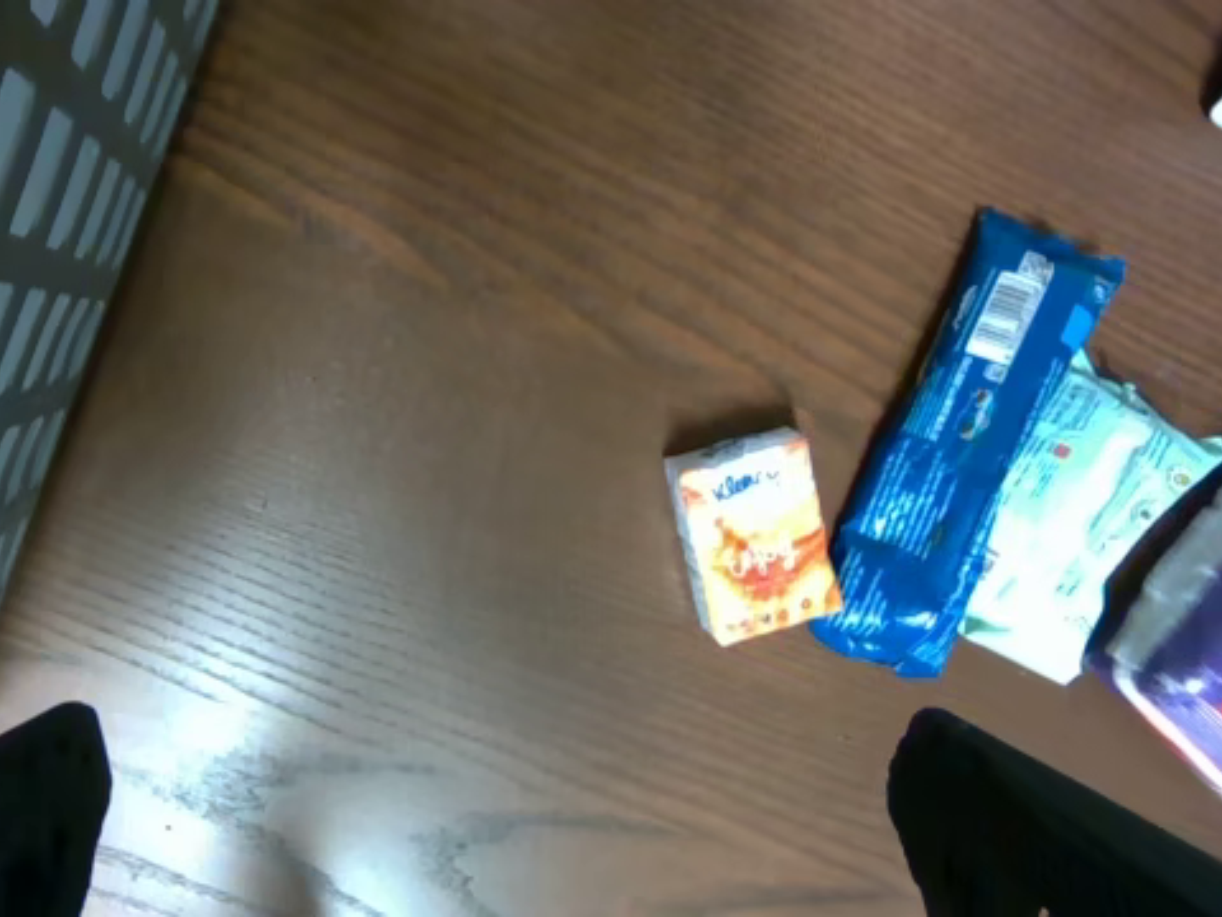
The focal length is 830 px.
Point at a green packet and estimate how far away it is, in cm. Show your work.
Location: (1103, 472)
Endpoints: (996, 651), (1149, 407)
Size in the image = sqrt((1149 - 996)^2 + (651 - 407)^2) = 288 px
True size ≈ 11.6 cm
Distance from the camera = focal length * true size / size in the image = 830 * 11.6 / 288 = 33.4 cm
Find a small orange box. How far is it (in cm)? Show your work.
Location: (739, 482)
Endpoints: (733, 442), (775, 628)
Size in the image = sqrt((775 - 733)^2 + (628 - 442)^2) = 191 px
True size ≈ 7.4 cm
Distance from the camera = focal length * true size / size in the image = 830 * 7.4 / 191 = 32.2 cm
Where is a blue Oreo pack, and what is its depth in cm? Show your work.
Location: (1039, 289)
Endpoints: (864, 657), (1054, 238)
Size in the image = sqrt((1054 - 864)^2 + (657 - 238)^2) = 460 px
True size ≈ 18.4 cm
Distance from the camera = focal length * true size / size in the image = 830 * 18.4 / 460 = 33.2 cm
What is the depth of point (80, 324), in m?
0.269
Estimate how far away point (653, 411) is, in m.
0.334
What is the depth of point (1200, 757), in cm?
35.1
